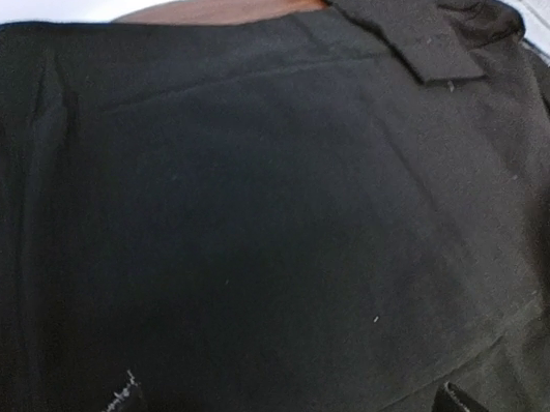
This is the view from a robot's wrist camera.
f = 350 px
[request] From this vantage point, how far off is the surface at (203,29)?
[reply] Around 31.6cm.
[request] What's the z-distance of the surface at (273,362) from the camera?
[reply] Roughly 17.5cm from the viewpoint.
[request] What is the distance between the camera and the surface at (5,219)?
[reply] Looks like 20.3cm.
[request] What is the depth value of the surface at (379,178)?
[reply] Roughly 24.0cm from the viewpoint.
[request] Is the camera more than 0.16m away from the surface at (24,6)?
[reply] yes
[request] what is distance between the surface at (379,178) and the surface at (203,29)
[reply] Best guess: 22.8cm.
